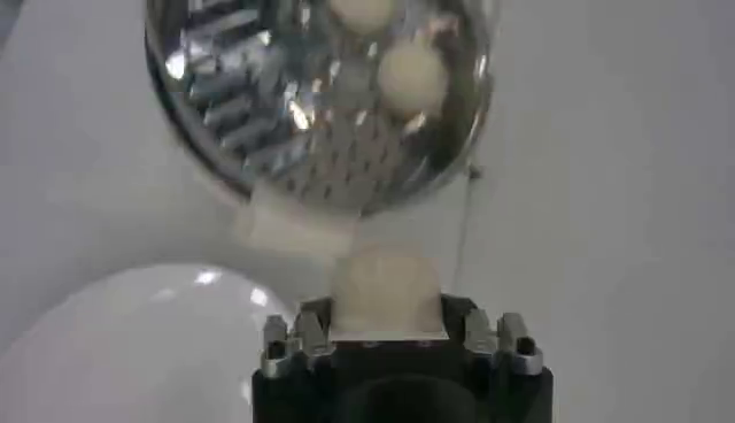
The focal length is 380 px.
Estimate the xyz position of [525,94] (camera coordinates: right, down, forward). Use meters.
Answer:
(0.230, -0.181, 0.553)

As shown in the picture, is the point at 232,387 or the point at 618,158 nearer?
the point at 232,387

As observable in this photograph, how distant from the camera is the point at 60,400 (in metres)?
0.353

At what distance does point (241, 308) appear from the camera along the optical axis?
1.405ft

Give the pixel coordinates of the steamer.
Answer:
[320, 105]

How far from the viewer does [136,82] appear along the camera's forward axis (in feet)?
1.351

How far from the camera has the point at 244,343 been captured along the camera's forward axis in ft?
1.407

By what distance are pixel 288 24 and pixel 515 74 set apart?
373 millimetres

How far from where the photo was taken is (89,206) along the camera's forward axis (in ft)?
1.255

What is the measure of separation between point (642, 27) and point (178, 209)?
2.288 feet

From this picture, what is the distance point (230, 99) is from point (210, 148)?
4.8 cm

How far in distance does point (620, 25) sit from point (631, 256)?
334 millimetres

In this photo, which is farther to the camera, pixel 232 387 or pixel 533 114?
pixel 533 114

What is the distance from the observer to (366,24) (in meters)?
0.371

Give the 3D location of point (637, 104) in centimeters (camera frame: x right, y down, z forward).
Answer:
(39.2, -16.5, 54.1)

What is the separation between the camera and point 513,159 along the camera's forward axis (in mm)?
548

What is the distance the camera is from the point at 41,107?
0.374 metres
